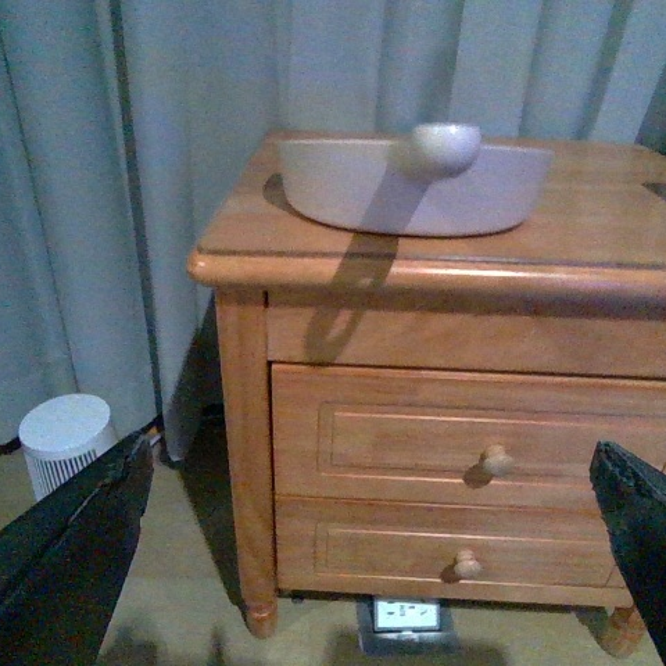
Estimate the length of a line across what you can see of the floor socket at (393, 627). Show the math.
True size ≈ 11.1 cm
Edge pixels: (358, 627), (453, 627)
Size in the image = 453 − 358 = 95 px
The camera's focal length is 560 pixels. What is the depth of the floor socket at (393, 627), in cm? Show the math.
Depth = focal length × true size ÷ size in the image = 560 × 11.1 ÷ 95 = 65.4 cm
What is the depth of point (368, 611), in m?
0.669
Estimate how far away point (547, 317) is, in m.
0.395
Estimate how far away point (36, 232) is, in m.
0.737
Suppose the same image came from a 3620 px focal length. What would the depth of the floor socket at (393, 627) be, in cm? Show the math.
Depth = focal length × true size ÷ size in the image = 3620 × 11.1 ÷ 95 = 423.0 cm
